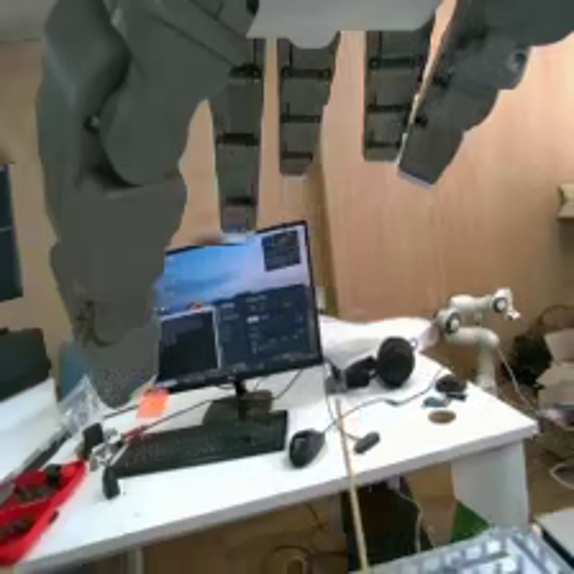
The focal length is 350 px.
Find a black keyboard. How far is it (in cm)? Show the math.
Position in the image: (265, 434)
Opposite edges: (117, 460), (286, 429)
Apparent size = √((286 − 117)² + (460 − 429)²) = 172 px
Physical size ≈ 43.1 cm
Distance = focal length × physical size ÷ apparent size = 350 × 43.1 ÷ 172 = 87.7 cm
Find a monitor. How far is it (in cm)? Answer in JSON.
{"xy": [244, 308], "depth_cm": 102.4}
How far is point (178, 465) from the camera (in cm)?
81.8
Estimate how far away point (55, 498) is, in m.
0.745
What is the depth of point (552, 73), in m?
2.727
